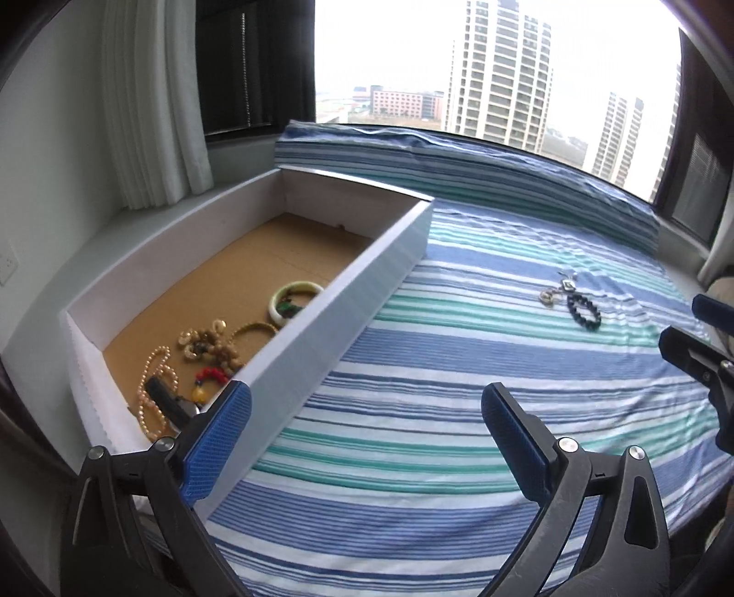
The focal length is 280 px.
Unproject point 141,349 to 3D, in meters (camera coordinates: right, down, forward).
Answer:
(-0.302, 0.061, 0.294)

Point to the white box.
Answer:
(349, 317)

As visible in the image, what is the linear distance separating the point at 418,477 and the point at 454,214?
0.511 m

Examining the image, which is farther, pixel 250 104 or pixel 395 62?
pixel 250 104

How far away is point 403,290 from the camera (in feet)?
1.286

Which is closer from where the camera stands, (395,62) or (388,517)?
(388,517)

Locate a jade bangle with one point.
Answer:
[294,301]

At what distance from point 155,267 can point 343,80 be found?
688 millimetres

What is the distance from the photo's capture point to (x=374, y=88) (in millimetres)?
625

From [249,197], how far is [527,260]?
1.703 ft

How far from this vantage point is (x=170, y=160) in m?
0.555

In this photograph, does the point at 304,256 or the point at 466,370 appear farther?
the point at 304,256

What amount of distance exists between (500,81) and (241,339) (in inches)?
34.62

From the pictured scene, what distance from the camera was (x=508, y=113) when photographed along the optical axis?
1.965 ft

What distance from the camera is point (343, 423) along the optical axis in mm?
256

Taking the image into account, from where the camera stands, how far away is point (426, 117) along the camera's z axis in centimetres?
66.2

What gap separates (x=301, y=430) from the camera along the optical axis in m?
0.248

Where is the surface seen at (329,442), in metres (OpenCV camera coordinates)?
(-0.032, 0.128, 0.241)

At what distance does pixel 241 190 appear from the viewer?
1.405ft
